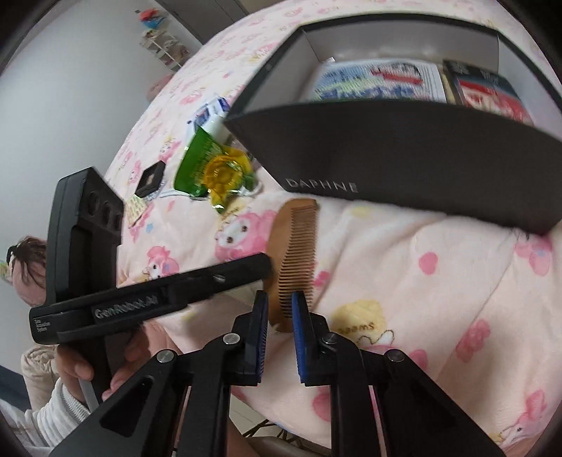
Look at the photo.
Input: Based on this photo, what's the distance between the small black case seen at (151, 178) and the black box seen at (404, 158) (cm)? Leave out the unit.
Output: 45.5
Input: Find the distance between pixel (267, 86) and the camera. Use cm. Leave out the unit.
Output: 17.0
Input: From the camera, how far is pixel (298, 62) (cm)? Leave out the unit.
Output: 20.6
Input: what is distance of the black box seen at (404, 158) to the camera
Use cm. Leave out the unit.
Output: 12.3
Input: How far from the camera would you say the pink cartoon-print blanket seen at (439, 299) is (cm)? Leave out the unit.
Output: 11.6
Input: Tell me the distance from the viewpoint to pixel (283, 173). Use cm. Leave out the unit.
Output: 19.5
